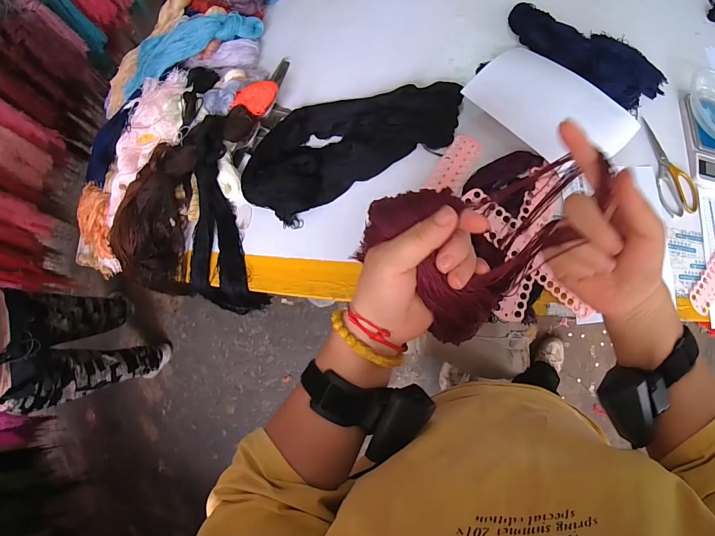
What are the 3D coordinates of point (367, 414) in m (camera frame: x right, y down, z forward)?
(0.004, 0.113, 0.287)

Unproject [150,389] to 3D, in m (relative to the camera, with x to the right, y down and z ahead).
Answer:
(-0.822, 0.448, 1.288)

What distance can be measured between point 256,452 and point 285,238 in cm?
44.1

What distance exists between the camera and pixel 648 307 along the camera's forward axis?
0.713 ft

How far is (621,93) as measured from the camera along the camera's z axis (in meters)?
0.577

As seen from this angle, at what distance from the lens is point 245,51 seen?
730 mm

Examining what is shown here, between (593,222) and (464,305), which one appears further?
(464,305)

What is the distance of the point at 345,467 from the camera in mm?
286

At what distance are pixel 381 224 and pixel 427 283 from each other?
51mm

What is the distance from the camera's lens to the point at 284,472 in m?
0.268

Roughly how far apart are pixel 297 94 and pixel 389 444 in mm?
676

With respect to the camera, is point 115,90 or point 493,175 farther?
point 115,90

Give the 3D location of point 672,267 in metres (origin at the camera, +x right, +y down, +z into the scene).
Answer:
(0.565, 0.001, 0.535)

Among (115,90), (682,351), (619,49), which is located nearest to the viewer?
(682,351)

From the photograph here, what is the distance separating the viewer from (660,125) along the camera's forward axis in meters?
0.591

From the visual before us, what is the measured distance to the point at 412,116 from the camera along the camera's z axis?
639mm

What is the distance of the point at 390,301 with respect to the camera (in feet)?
0.843

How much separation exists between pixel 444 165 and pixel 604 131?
0.990ft

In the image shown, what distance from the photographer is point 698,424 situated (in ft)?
0.633

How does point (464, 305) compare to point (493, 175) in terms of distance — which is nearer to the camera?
point (464, 305)

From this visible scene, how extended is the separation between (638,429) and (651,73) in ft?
2.529

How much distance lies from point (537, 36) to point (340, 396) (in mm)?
751

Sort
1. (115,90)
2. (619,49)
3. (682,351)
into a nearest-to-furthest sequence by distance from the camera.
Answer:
(682,351) → (619,49) → (115,90)
